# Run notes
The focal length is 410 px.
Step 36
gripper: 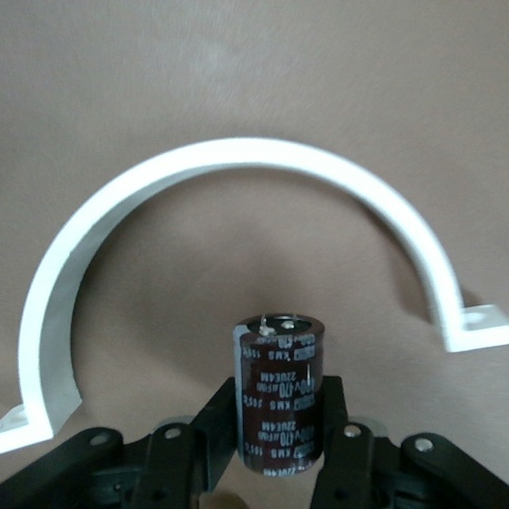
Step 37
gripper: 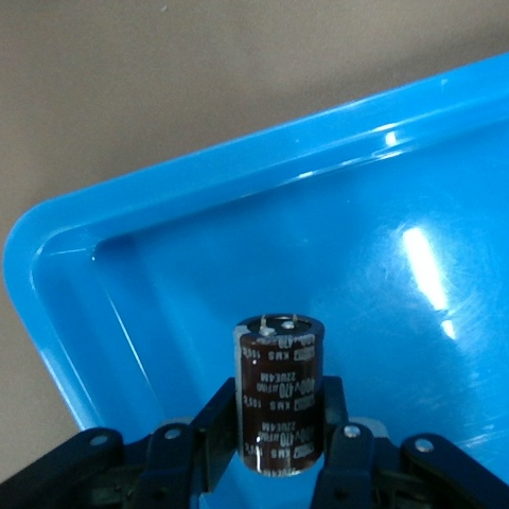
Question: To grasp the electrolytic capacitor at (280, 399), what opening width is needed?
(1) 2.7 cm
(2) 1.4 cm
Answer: 1

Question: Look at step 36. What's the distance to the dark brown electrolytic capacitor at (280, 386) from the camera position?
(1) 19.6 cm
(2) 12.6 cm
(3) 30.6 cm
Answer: 2

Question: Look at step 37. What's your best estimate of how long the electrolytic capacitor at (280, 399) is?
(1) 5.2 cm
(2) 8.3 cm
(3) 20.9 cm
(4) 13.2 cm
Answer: 1

